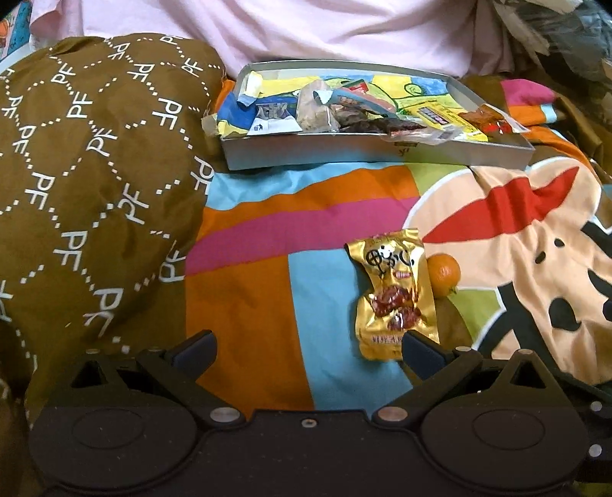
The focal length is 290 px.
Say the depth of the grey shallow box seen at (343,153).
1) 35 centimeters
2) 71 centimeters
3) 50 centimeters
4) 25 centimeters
4)
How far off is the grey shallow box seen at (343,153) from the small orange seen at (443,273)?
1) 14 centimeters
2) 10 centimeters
1)
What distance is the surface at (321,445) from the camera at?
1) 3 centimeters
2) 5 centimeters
2)
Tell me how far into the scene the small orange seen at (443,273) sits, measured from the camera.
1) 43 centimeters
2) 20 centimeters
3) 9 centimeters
2)
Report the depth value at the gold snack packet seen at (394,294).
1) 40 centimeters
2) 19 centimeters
2)
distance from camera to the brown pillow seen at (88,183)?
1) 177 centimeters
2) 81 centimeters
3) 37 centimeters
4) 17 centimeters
4)
